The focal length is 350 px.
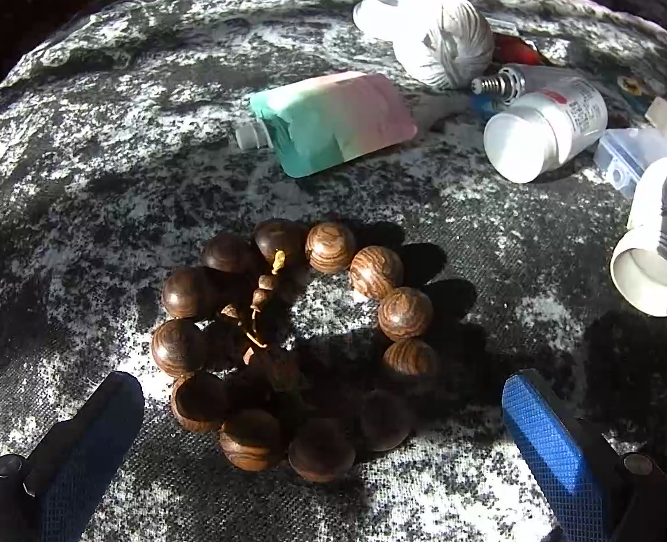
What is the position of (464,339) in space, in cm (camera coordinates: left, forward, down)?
(-5.0, 14.4, 2.6)

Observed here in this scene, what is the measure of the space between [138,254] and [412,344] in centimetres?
12.0

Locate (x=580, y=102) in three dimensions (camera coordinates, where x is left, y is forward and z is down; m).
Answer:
(-0.132, 0.167, -0.087)

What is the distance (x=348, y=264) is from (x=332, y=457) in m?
0.07

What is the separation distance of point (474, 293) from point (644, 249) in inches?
3.20

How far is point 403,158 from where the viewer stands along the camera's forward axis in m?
0.20

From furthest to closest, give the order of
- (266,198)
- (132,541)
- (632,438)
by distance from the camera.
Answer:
(266,198) → (632,438) → (132,541)

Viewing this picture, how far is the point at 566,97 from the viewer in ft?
0.55

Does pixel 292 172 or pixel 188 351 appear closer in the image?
pixel 188 351

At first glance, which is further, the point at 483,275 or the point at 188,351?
the point at 483,275

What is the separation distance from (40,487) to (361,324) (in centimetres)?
11.7

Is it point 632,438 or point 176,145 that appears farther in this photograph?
point 176,145

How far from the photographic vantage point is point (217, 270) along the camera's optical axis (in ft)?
0.44

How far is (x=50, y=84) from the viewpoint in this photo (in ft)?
0.81

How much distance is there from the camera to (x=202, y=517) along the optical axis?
0.10 metres

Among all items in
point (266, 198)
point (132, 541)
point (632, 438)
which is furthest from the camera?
point (266, 198)

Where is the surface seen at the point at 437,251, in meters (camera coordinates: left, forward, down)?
(-0.045, 0.167, -0.008)

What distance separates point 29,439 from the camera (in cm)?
10.9

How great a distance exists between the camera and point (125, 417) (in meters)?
0.09

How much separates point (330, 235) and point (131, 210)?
10.2 centimetres

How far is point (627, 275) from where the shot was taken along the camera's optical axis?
0.14 meters

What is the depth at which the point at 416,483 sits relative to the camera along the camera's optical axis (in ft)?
0.38

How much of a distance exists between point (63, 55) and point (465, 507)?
17.95 inches
